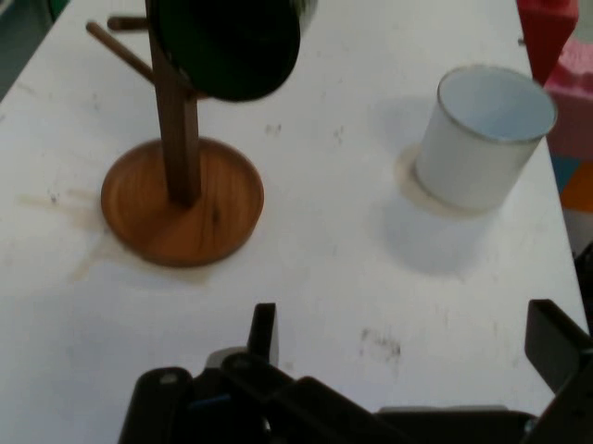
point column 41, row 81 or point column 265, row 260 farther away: point column 41, row 81
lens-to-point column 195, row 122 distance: 0.456 m
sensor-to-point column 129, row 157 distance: 0.542 m
